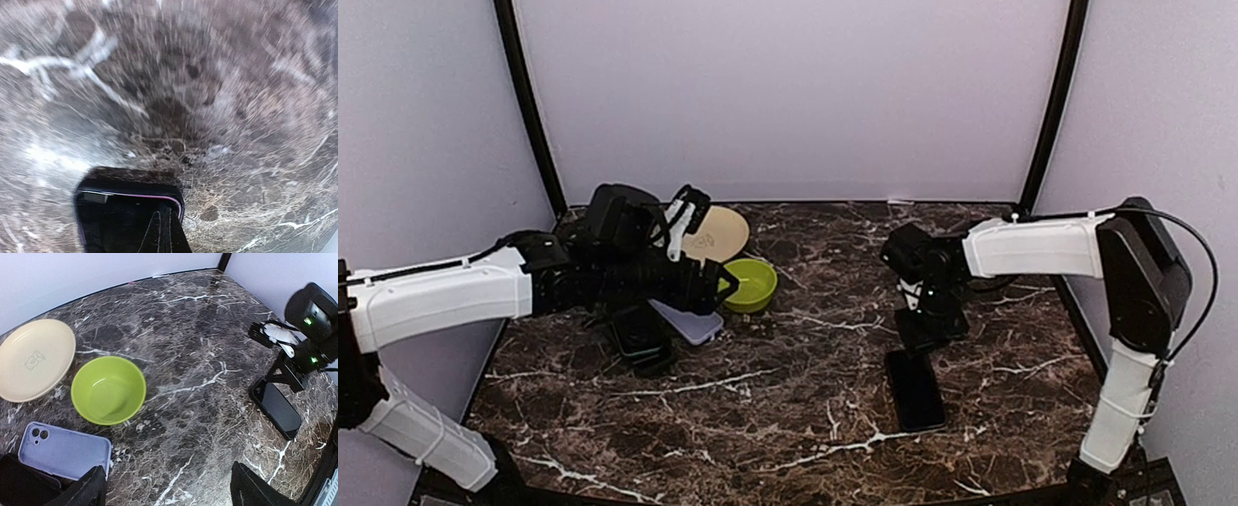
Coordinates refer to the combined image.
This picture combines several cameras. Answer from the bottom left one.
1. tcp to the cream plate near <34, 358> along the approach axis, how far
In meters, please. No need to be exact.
about 0.23 meters
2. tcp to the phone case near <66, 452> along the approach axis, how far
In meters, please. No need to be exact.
about 0.11 meters
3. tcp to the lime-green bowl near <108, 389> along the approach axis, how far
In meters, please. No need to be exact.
about 0.20 meters
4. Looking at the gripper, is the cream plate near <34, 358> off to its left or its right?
left
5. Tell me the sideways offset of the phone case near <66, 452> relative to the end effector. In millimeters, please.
left by 157 millimeters
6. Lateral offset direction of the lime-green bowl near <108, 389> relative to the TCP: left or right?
left
